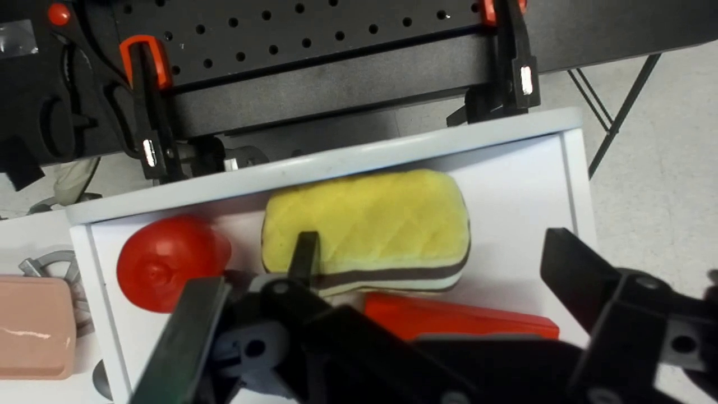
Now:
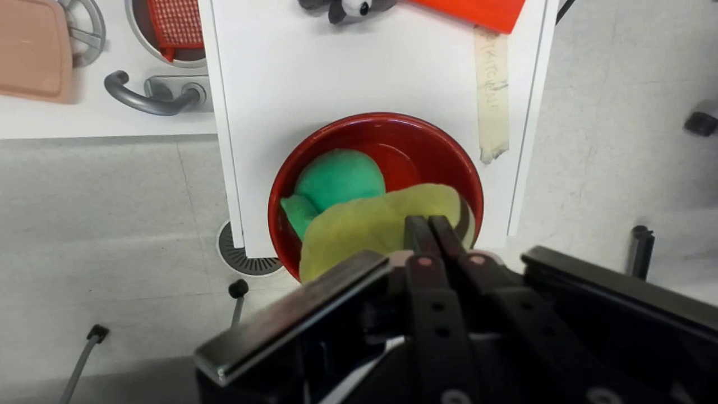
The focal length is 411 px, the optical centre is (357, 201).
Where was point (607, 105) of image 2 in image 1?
[681, 243]
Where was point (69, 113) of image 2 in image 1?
[74, 384]
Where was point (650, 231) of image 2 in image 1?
out of view
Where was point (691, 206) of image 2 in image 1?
out of view
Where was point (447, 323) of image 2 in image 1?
on the gripper
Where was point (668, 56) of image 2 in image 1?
out of view
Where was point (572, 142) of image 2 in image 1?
hidden
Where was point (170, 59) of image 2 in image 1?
hidden
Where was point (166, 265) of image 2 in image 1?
out of view
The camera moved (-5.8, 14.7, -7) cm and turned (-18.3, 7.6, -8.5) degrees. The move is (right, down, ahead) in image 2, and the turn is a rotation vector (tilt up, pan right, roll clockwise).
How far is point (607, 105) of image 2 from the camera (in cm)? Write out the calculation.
In image 1: (681, 243)
Lens distortion: small
With the camera's turn undone = (681, 243) rotated by (18.3, -7.6, 8.5) degrees = (601, 153)
Parallax in y = 153 - 105 = 48 px
Pixels from centre = 153 - 201 = -48 px
Depth = (focal length * move down - pixels from centre * move ahead) / parallax = (411 * 14.7 - (-48) * (-7)) / 48 = (6041.7 - 336) / 48 = 5705.7 / 48 = 118.9 cm
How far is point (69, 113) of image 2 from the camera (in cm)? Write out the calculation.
In image 1: (74, 384)
Lens distortion: small
With the camera's turn undone = (74, 384) rotated by (18.3, -7.6, 8.5) degrees = (-5, 206)
Parallax in y = 206 - 113 = 93 px
Pixels from centre = 206 - 201 = 5 px
Depth = (focal length * move down - pixels from centre * move ahead) / parallax = (411 * 14.7 - 5 * (-7)) / 93 = (6041.7 - (-35)) / 93 = 6076.7 / 93 = 65.3 cm
